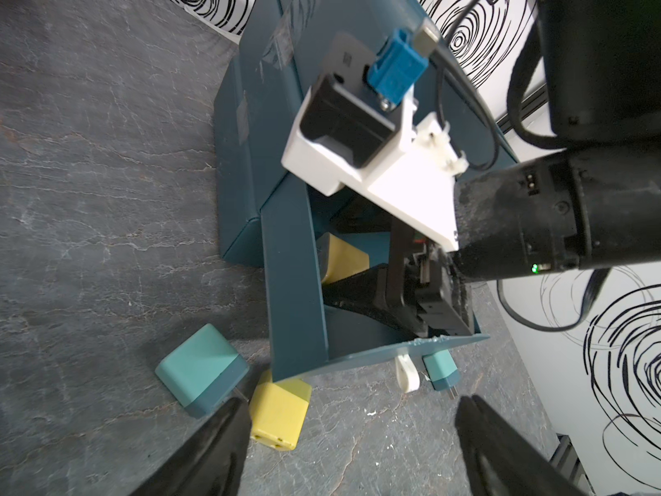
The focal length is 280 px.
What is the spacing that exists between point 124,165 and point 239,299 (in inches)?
5.77

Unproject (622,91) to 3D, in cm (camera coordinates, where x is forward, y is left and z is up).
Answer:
(8.5, -9.7, 4.9)

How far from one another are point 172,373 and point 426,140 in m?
0.20

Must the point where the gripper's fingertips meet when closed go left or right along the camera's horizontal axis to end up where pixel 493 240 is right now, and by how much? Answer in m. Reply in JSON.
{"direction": "right", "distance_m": 0.072}

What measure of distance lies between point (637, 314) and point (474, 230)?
2.313 feet

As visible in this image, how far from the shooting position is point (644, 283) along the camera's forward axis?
1.719 feet

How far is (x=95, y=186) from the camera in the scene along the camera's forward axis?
235 mm

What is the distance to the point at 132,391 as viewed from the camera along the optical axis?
0.623 ft

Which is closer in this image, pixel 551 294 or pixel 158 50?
pixel 158 50

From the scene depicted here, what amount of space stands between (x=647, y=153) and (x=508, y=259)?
62mm

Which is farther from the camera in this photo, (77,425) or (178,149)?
(178,149)

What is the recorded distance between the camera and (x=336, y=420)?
266mm

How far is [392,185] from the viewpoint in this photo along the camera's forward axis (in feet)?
0.38

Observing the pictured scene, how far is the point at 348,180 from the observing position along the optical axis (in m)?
0.11

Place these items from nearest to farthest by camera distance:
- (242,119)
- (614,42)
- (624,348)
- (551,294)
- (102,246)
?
(614,42) → (102,246) → (242,119) → (624,348) → (551,294)

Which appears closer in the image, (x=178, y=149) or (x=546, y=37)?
(x=546, y=37)

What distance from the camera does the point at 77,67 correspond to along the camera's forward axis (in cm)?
27.4

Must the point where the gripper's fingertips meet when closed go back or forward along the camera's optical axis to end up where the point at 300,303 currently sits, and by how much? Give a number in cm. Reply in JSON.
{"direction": "forward", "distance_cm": 6.4}

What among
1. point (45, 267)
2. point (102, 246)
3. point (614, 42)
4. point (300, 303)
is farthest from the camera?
point (102, 246)

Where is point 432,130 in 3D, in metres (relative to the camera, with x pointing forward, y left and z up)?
(0.128, -0.048, 0.052)

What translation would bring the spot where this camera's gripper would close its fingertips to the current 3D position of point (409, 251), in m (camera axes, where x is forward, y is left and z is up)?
(0.045, -0.033, 0.050)

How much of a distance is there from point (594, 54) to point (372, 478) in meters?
0.32

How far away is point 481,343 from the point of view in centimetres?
52.4

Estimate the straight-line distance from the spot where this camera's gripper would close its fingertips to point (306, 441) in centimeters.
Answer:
18.3

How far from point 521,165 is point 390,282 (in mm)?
85

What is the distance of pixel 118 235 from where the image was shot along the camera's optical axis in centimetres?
22.9

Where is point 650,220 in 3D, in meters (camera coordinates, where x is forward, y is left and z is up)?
(0.098, -0.125, 0.010)
